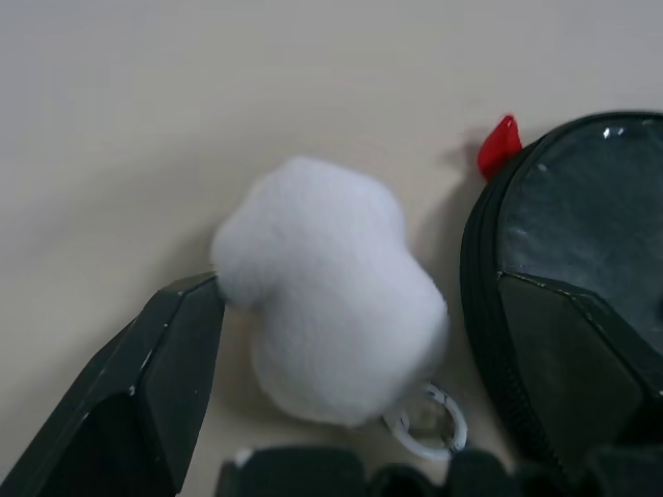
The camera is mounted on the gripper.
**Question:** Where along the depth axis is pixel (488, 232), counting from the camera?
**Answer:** 0.130 metres

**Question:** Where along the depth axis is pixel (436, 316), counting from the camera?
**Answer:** 0.093 metres

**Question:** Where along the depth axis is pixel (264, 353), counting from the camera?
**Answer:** 0.092 metres

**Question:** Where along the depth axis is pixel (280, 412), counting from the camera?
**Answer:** 0.107 metres

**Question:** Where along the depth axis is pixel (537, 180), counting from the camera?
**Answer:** 0.140 metres

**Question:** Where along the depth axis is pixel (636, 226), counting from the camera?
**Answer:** 0.141 metres

